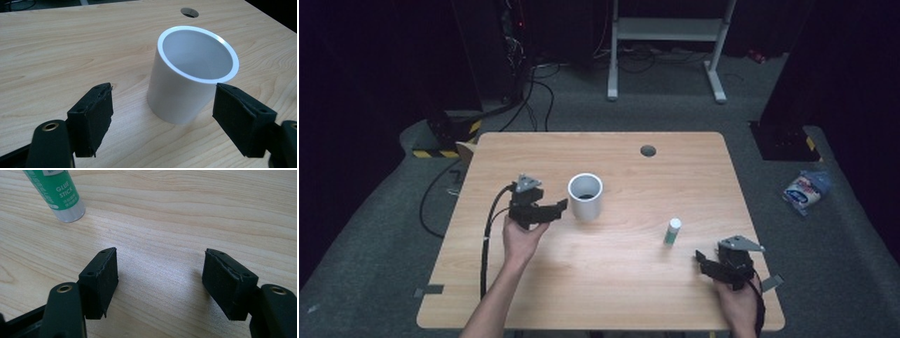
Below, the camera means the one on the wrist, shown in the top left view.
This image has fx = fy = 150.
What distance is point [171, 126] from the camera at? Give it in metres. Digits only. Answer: 0.207
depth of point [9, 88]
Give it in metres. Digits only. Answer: 0.206
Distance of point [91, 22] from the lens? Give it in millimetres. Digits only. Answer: 317
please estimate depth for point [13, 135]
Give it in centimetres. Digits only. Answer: 17.3
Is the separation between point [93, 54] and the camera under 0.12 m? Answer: No
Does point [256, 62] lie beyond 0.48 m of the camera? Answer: No
